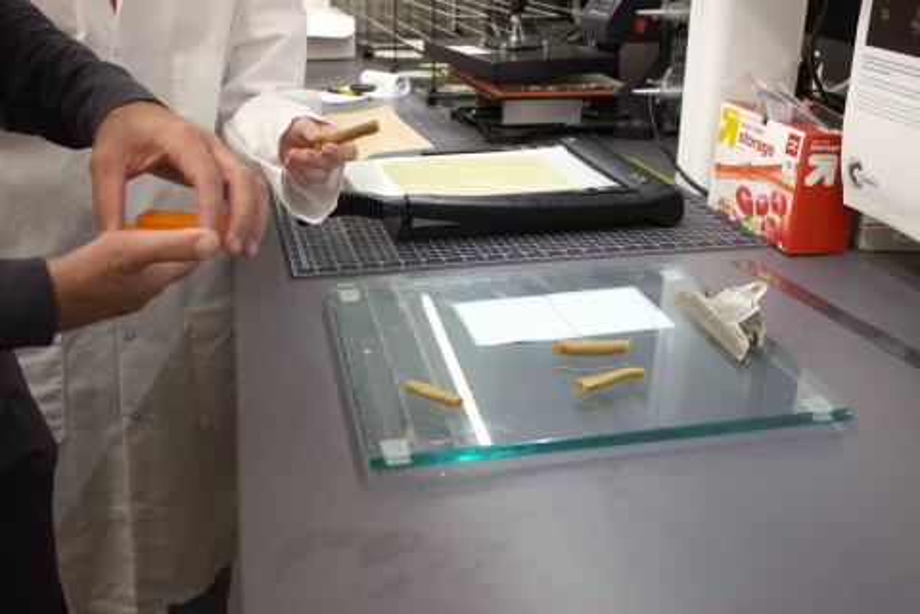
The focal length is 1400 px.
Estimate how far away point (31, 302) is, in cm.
138.9
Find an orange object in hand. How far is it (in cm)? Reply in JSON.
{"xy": [171, 221], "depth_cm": 150.6}
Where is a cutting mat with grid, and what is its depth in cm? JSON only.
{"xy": [468, 252], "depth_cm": 194.5}
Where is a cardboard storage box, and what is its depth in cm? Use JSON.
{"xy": [781, 181], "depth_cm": 195.8}
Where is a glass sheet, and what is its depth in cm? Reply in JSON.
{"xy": [547, 378], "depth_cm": 159.5}
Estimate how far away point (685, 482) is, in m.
1.458
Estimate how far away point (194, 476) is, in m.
2.195
